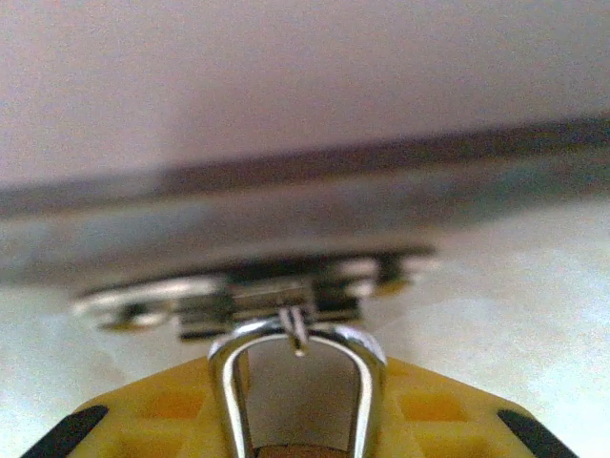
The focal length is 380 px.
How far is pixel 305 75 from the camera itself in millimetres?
108

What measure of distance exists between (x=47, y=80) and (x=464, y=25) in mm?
125

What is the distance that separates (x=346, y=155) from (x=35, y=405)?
10.5cm

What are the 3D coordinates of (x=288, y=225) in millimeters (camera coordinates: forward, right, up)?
(103, -3, 2)

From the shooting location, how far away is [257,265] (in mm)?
101

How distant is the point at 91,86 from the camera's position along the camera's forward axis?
0.105 m

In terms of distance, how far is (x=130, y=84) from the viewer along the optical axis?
0.343 feet

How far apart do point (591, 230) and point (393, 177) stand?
0.056 meters

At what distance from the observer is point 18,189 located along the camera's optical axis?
0.335ft

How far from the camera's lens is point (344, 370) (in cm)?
9.5

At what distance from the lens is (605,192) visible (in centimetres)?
10.4

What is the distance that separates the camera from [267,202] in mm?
104

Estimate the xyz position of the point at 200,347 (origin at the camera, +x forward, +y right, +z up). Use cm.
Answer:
(9.7, -2.5, -3.0)

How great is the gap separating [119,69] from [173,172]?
3.4 cm
